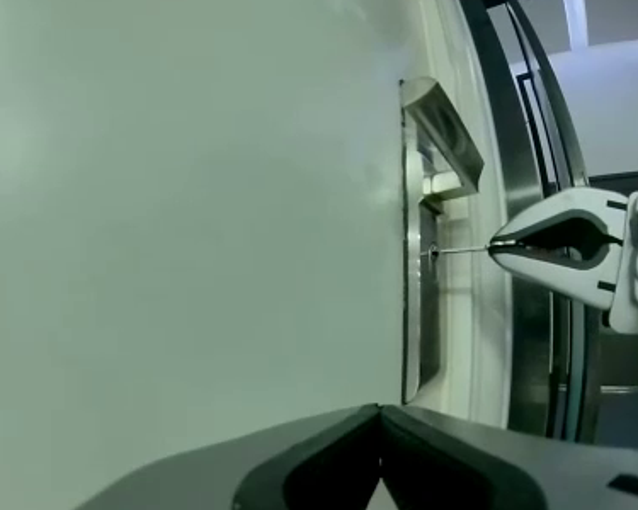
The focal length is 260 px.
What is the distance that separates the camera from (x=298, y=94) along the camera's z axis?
0.16 metres

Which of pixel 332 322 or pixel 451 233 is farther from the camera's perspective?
pixel 451 233

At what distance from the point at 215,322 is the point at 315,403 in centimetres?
7.6

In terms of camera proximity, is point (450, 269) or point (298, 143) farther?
point (450, 269)

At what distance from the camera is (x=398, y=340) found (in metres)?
0.20

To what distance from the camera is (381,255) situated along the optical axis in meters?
0.20

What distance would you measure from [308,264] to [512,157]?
1.921 ft

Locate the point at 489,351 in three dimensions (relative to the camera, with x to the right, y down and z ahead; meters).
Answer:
(0.193, 0.111, 0.240)

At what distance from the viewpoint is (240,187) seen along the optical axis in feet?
0.42

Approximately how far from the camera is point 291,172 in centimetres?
14.9

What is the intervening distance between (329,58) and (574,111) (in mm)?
4067

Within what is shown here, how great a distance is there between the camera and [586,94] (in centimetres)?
192.5

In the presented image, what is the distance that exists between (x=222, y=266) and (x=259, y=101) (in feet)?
0.31

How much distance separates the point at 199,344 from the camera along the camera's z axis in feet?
0.35

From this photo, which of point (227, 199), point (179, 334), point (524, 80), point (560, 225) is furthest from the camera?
point (524, 80)

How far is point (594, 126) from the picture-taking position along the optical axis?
6.088 ft

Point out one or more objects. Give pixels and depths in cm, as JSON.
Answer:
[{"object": "door", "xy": [142, 179], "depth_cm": 9.9}]

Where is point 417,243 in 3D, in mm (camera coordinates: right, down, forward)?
(87, -11, 216)
